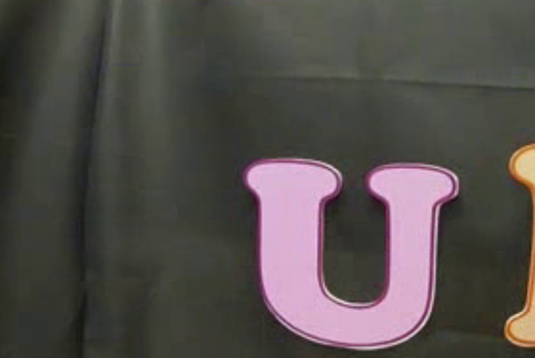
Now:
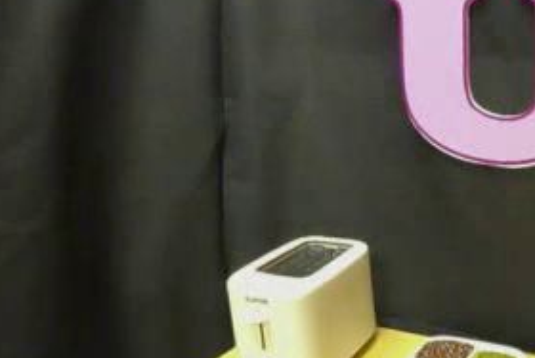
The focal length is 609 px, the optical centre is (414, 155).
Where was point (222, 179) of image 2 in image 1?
[83, 345]
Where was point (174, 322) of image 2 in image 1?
out of view
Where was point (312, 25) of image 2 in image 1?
[173, 203]
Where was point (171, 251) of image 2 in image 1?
out of view
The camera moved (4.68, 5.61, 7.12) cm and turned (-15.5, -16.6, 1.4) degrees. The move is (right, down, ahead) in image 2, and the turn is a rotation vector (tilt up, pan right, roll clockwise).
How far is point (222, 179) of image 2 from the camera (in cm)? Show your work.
Same point in image 1: (83, 345)
Lens distortion: too large to triangulate
Estimated depth: about 94.0 cm
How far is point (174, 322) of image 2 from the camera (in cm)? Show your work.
Same point in image 1: out of view, so can't triangulate
Estimated depth: about 88.5 cm
